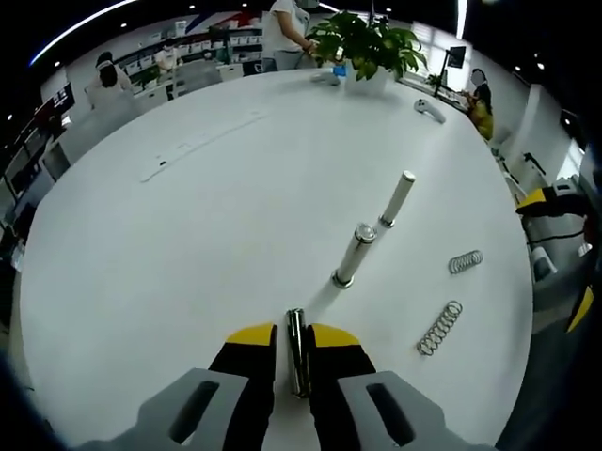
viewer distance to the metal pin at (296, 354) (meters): 0.106
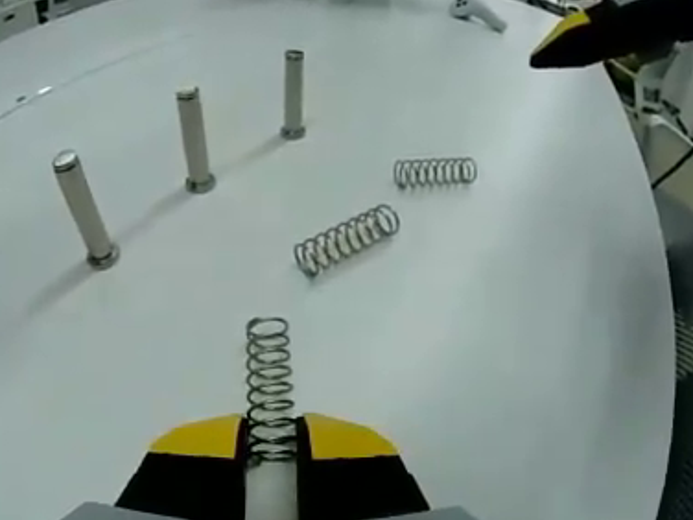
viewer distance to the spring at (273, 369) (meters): 0.138
